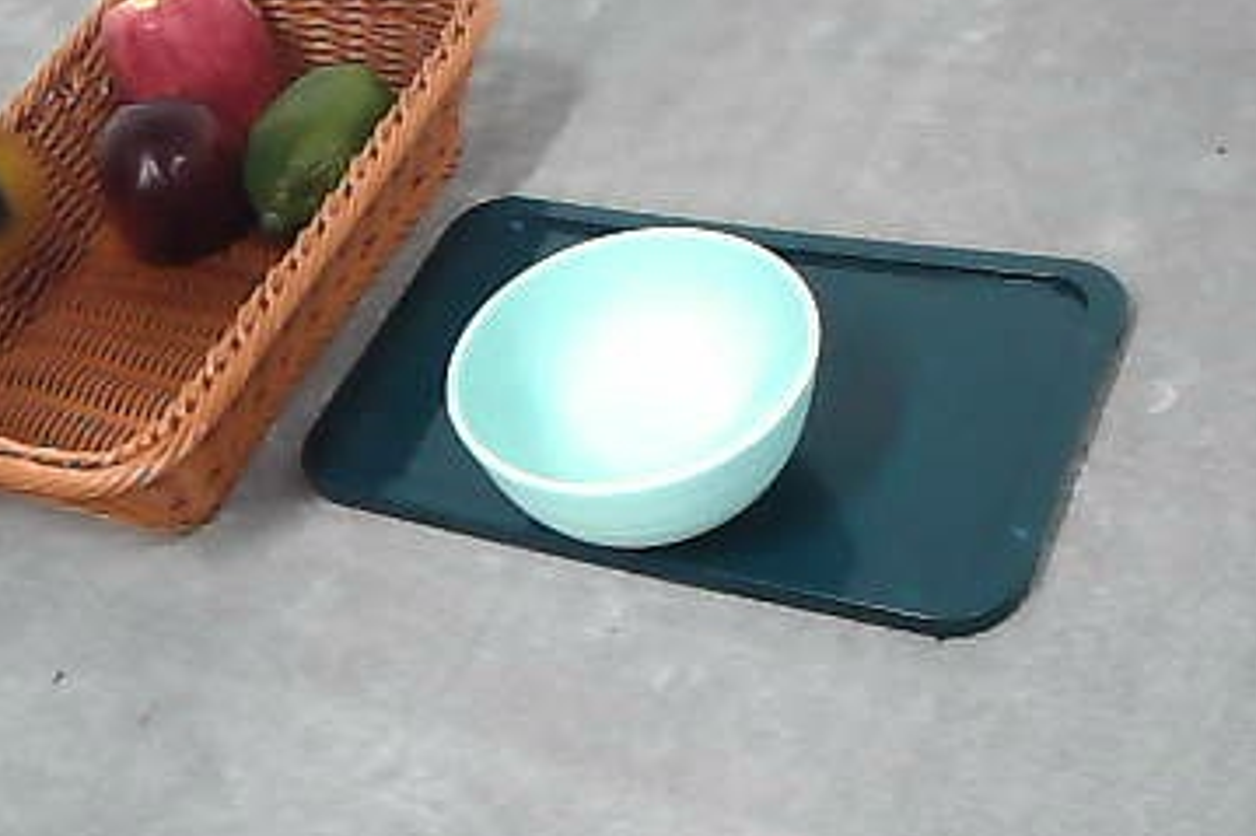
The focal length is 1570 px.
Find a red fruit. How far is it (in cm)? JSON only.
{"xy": [197, 36], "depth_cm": 65.6}
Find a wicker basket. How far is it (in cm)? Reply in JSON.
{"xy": [78, 376], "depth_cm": 63.8}
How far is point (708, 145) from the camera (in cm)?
65.2
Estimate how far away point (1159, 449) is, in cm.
50.6
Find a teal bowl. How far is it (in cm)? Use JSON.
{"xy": [634, 379], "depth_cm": 55.3}
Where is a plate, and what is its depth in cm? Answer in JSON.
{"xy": [984, 428], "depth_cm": 52.2}
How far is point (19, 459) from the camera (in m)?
0.535
